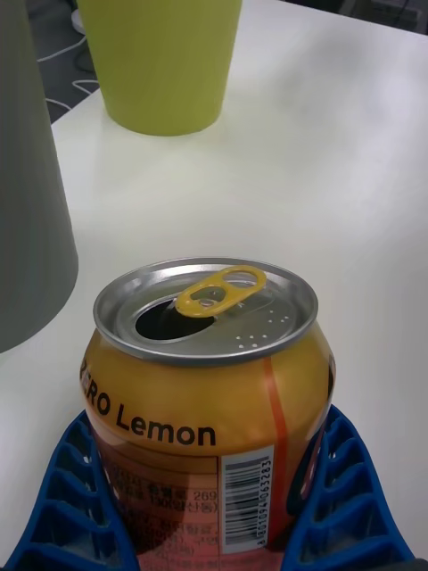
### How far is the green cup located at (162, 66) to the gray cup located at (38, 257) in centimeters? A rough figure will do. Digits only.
26

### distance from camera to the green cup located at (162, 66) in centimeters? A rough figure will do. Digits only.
36

